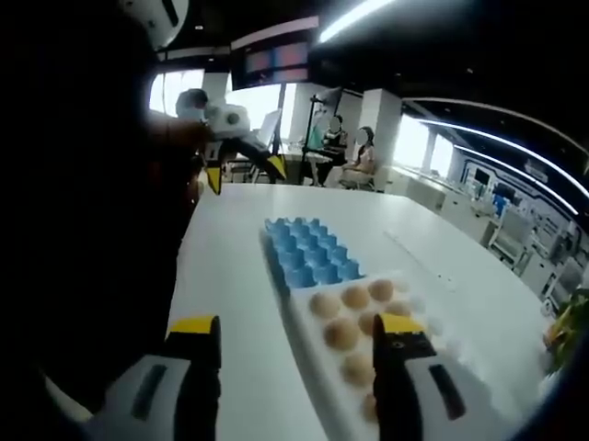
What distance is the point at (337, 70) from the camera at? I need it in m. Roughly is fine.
About 3.2 metres.
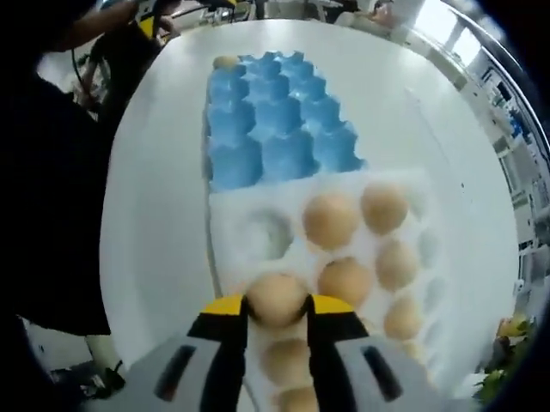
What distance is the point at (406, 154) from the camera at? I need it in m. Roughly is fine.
About 0.2 metres.
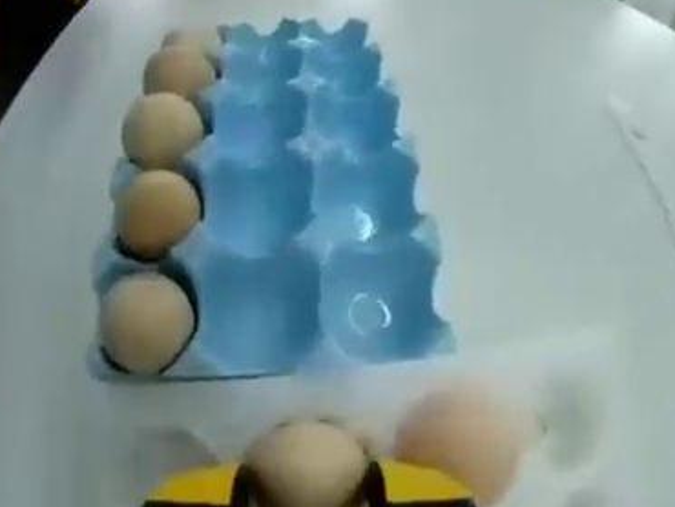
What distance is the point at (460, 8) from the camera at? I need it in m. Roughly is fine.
About 0.3 metres.
